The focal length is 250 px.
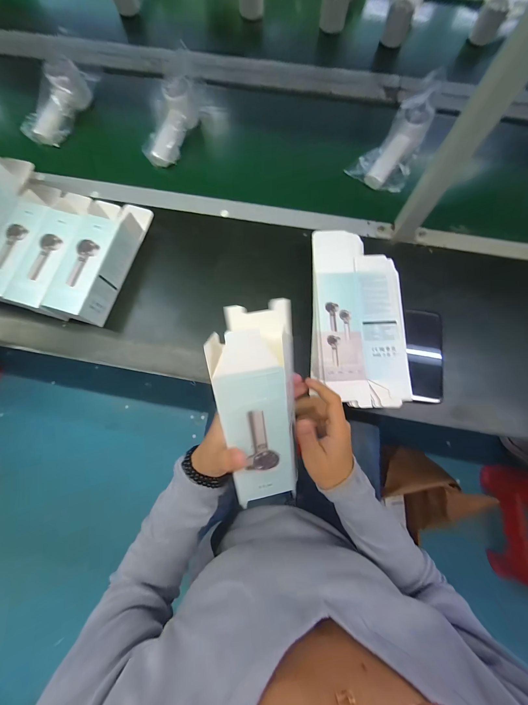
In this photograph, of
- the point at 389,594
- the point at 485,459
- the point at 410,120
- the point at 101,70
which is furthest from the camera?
the point at 485,459

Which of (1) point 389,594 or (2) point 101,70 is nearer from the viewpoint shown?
(1) point 389,594

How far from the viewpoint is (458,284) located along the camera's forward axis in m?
0.520

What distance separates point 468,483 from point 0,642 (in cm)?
217.7

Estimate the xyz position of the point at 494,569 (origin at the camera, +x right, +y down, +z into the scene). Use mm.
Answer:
(832, 784, 919)

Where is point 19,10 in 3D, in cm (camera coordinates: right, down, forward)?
(-86.6, -121.1, 90.0)

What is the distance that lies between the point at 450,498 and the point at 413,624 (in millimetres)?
736

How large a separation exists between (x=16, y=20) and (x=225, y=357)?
163.6 centimetres

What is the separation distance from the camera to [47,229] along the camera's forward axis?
399 mm

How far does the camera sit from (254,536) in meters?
0.382

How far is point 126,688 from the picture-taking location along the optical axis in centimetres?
14.6

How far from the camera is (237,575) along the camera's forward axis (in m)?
0.254

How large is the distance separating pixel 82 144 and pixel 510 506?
1716 mm

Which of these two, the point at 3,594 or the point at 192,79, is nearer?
the point at 192,79

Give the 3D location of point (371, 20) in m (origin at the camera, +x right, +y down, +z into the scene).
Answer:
(0.253, -0.778, 0.597)

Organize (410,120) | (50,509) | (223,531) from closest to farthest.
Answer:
1. (223,531)
2. (410,120)
3. (50,509)

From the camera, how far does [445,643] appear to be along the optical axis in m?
0.191

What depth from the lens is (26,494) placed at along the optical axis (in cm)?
130.0

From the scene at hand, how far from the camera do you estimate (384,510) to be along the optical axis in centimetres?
31.3

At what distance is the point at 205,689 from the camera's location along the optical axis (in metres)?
0.155

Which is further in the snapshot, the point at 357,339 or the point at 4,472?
the point at 4,472

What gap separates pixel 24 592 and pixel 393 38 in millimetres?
2521

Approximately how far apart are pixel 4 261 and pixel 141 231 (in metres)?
0.205
